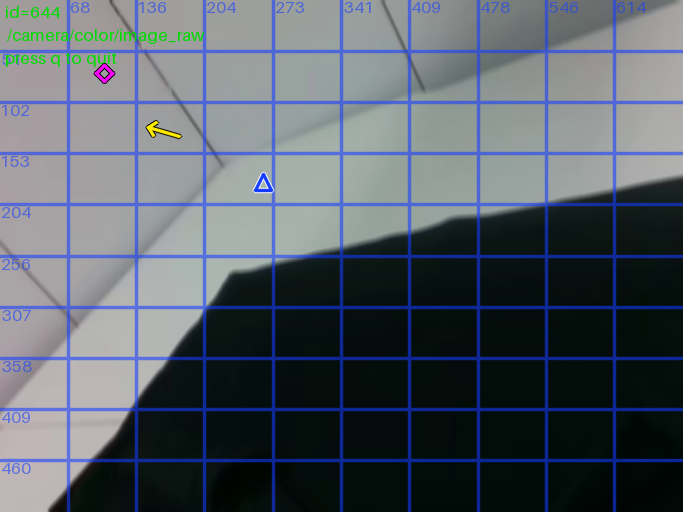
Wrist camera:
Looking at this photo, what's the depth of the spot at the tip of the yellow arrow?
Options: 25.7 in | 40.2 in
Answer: 40.2 in
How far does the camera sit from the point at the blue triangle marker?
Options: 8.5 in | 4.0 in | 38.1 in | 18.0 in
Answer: 38.1 in
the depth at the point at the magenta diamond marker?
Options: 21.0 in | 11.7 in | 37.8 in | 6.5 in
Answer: 37.8 in
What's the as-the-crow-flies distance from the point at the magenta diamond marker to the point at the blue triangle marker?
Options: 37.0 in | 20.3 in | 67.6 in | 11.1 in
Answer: 11.1 in
